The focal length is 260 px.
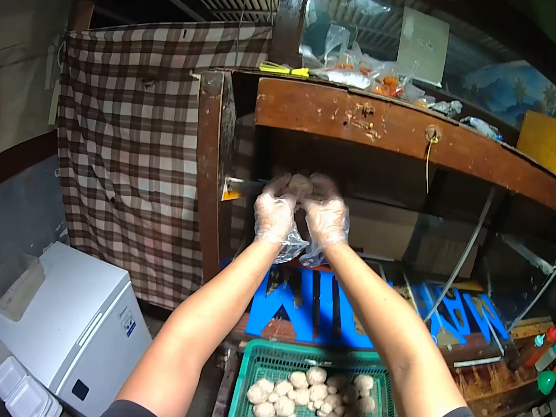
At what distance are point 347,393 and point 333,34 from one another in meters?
0.805

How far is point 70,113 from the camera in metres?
0.697

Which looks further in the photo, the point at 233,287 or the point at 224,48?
the point at 224,48

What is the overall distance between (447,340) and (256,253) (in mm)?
567

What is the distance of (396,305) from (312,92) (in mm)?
304

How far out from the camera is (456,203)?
67.3cm

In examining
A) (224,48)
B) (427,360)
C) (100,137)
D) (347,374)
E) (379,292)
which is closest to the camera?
(427,360)

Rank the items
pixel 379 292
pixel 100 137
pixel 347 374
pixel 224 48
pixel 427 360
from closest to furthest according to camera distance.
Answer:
pixel 427 360 < pixel 379 292 < pixel 347 374 < pixel 224 48 < pixel 100 137

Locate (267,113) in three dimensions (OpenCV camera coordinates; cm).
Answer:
(-1.5, -12.6, 32.5)

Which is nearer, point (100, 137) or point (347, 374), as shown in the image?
point (347, 374)

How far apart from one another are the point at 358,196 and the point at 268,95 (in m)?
0.467

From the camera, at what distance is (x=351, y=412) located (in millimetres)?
428

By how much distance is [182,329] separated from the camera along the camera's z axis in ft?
0.929

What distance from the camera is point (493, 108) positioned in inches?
62.27

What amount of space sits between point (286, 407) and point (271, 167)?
0.605 meters

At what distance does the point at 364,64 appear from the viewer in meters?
0.520

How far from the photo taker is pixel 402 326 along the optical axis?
0.279m

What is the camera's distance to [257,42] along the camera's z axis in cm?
60.9

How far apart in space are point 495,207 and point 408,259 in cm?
39.0

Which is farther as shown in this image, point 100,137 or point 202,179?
point 100,137

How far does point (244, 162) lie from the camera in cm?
77.3

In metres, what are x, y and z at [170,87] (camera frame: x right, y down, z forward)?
(-0.326, -0.368, 0.667)

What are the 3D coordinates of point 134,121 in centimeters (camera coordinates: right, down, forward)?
(-47.6, -29.3, 72.1)
